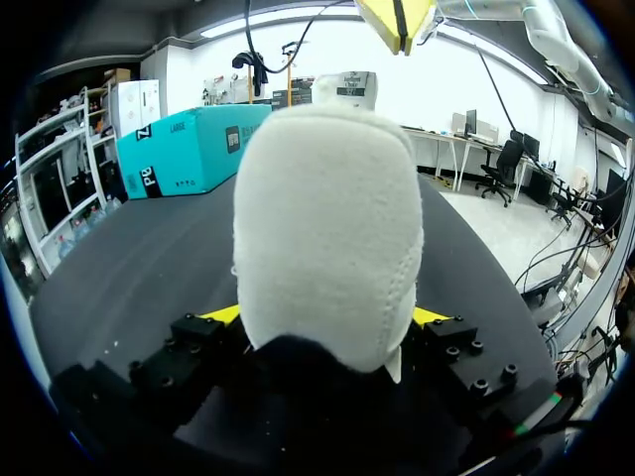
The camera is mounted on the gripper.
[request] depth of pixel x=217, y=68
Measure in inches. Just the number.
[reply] 90.6
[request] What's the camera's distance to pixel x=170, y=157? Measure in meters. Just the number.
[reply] 0.288
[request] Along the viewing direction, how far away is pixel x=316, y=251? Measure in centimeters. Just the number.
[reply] 5.2
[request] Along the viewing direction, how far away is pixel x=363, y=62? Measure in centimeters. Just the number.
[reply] 216.6
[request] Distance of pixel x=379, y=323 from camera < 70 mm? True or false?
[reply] true
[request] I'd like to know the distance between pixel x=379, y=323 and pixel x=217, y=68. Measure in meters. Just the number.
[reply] 3.926
